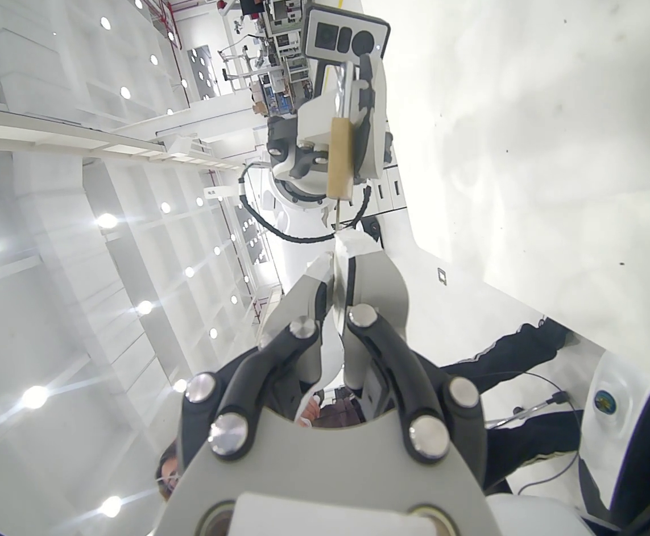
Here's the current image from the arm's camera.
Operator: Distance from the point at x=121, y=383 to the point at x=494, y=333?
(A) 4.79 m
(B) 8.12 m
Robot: A
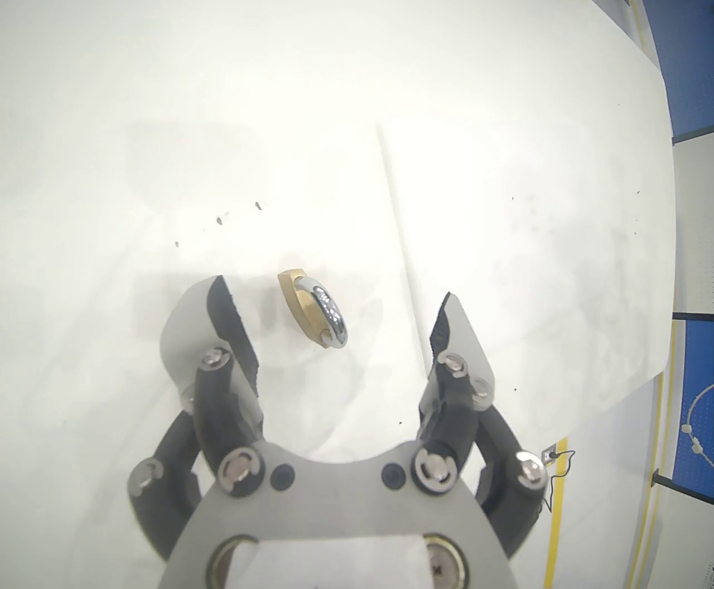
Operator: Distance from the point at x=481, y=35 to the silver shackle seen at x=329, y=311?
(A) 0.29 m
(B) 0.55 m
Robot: A
